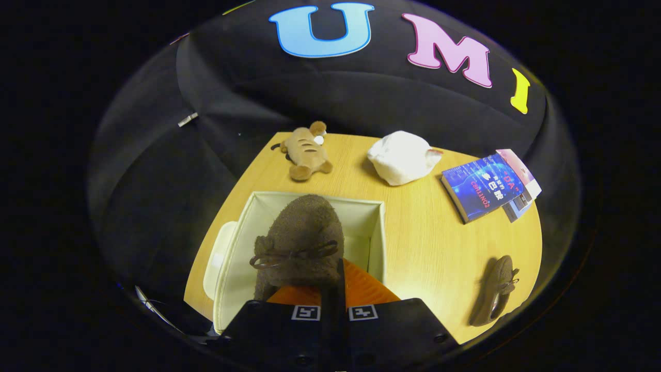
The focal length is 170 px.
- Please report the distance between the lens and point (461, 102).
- 39.2 cm
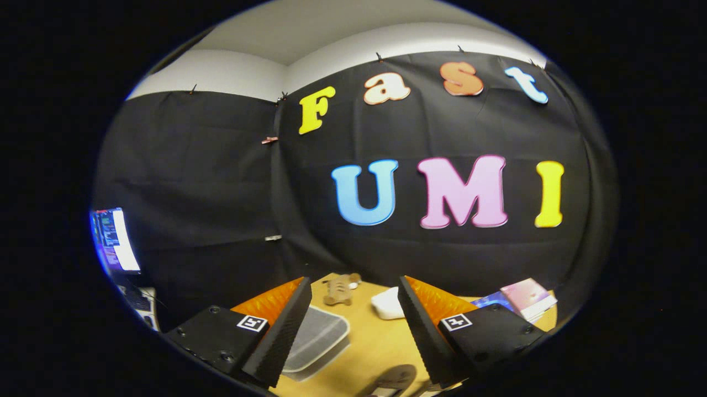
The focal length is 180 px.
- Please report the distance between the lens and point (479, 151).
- 57.9 cm
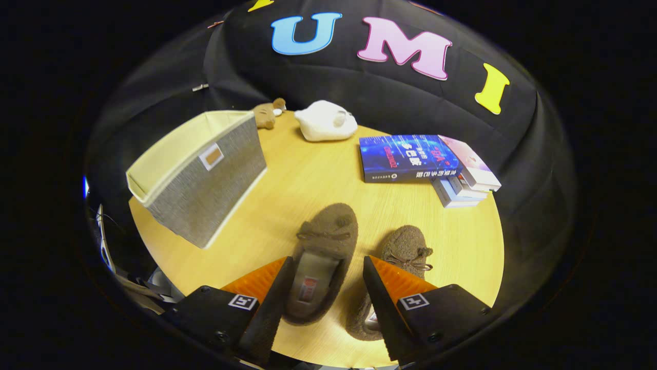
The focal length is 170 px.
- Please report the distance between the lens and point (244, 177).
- 32.6 cm
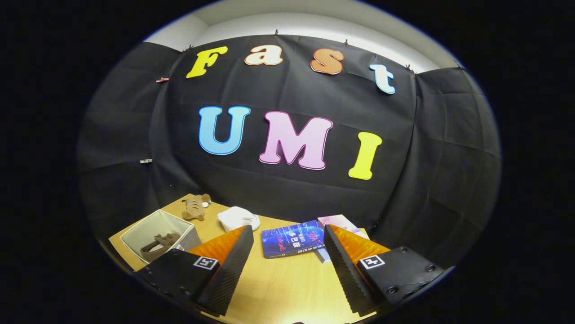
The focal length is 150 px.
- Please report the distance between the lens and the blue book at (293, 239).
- 53.6 cm
